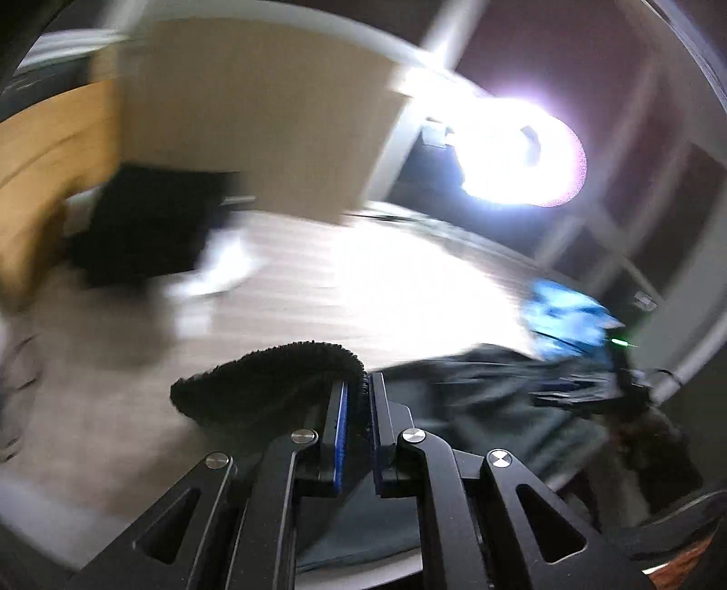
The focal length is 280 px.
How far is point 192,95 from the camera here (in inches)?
12.63

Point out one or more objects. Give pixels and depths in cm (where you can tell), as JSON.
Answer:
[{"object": "bright lamp glare", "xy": [514, 154], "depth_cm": 52.9}, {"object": "cloth", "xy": [477, 400]}]

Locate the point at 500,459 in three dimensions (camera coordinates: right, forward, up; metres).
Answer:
(0.038, 0.061, -0.043)

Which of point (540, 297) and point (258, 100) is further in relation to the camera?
point (540, 297)

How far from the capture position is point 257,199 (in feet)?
1.618

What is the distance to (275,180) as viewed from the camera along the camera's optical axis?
0.479m

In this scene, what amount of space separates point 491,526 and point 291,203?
1.853 ft

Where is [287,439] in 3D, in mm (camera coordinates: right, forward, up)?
(-22, 73, -40)

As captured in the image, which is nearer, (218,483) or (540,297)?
(218,483)

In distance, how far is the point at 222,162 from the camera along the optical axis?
0.421 m

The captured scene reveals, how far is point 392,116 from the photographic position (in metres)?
0.462

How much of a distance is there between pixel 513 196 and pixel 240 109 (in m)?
0.649

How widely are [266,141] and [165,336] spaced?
376mm

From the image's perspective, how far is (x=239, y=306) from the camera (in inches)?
12.48

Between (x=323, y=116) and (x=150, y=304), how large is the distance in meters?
0.419

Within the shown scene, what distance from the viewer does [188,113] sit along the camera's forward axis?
1.119ft

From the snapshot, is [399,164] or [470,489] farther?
[399,164]

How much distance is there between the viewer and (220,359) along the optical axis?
0.852ft
